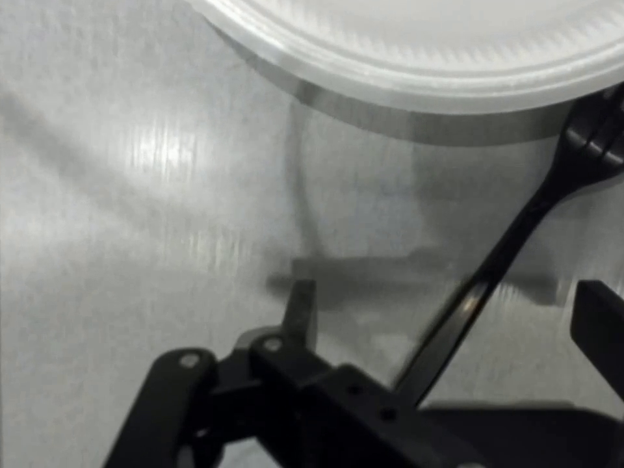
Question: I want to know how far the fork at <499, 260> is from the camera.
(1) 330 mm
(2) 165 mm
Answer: (2) 165 mm

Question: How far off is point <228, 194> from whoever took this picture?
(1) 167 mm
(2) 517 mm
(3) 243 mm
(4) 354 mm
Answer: (1) 167 mm

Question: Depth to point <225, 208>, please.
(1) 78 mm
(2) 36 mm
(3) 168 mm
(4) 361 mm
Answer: (3) 168 mm

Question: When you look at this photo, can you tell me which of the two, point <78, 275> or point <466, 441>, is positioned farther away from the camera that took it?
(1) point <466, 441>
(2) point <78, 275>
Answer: (2) point <78, 275>

